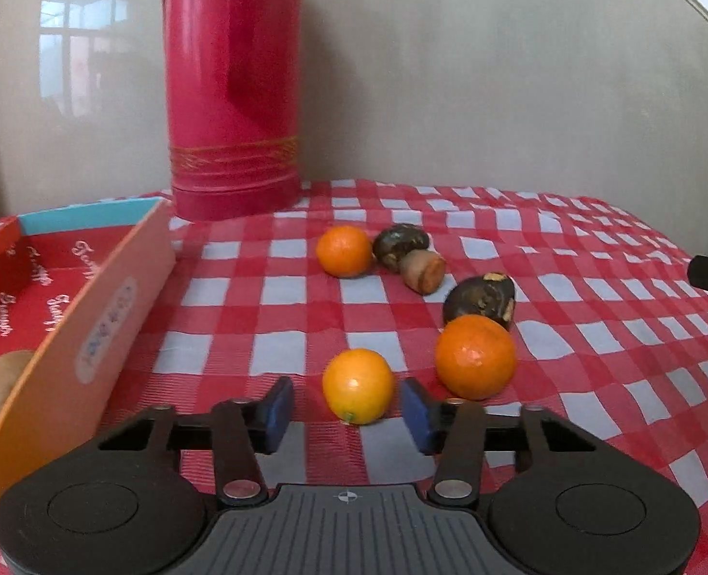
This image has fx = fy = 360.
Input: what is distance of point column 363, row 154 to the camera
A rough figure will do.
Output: Looking through the camera, point column 363, row 154 is about 48 centimetres away.
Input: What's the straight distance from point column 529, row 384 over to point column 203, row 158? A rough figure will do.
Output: A straight line from point column 529, row 384 to point column 203, row 158 would be 33 centimetres long.
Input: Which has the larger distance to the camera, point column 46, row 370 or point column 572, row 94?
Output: For point column 46, row 370 versus point column 572, row 94, the deeper object is point column 572, row 94.
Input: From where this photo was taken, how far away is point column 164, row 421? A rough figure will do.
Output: The depth of point column 164, row 421 is 8 centimetres.
